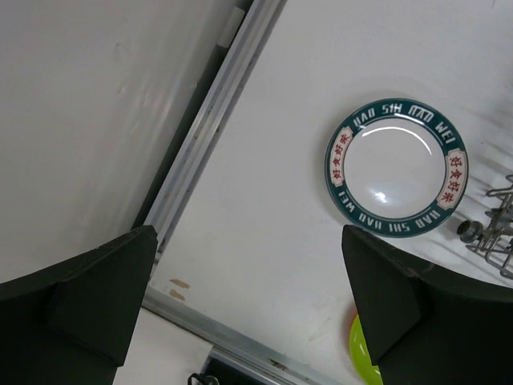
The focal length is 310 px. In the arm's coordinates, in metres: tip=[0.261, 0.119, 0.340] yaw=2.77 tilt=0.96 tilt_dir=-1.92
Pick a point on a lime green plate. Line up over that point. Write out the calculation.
Lime green plate: pixel (358, 352)
Spot straight below the gripper: (264, 221)
Offset right in the image: about 0.134 m
Offset up in the image: about -0.189 m
Image right, in the arm's axes = (cos(yaw), sin(yaw)) = (cos(2.77), sin(2.77)) = (-0.932, 0.363)
Image up, in the arm's axes = (-sin(yaw), cos(yaw)) = (-0.363, -0.932)
Move = offset right * image right + offset up * image up = 0.134 * (-0.932, 0.363) + (-0.189) * (-0.363, -0.932) = (-0.056, 0.225) m
Target = tip + move = (0.261, 0.119) + (-0.056, 0.225) = (0.205, 0.344) m
Distance to move = sqrt((-0.056)^2 + 0.225^2) = 0.232 m
Lined up before the move (within 0.02 m)? 0.232 >= 0.02, so no
